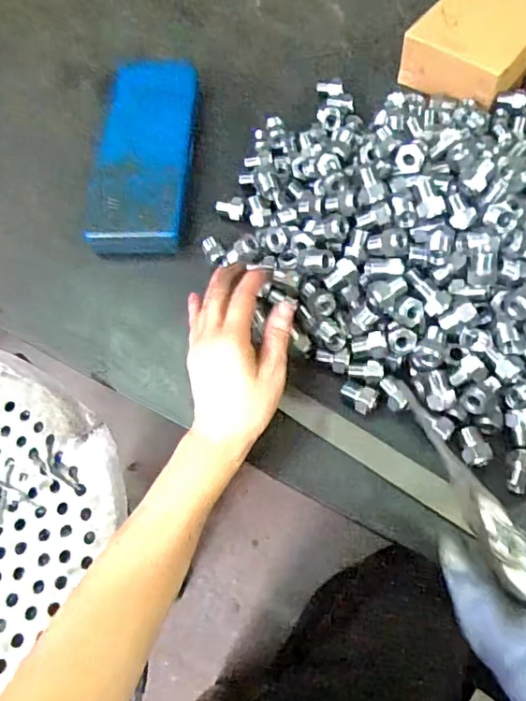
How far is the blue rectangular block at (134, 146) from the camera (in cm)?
55.9
